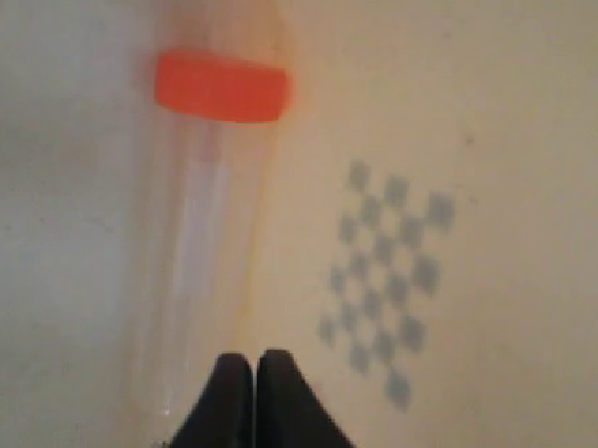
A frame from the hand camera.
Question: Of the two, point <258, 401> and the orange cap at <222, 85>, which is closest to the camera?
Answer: point <258, 401>

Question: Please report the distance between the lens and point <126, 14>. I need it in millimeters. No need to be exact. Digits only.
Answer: 171

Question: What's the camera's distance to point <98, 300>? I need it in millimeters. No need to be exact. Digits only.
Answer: 187

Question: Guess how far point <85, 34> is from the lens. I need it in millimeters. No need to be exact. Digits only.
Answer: 168

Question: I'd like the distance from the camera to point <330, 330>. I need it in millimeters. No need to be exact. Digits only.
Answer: 166

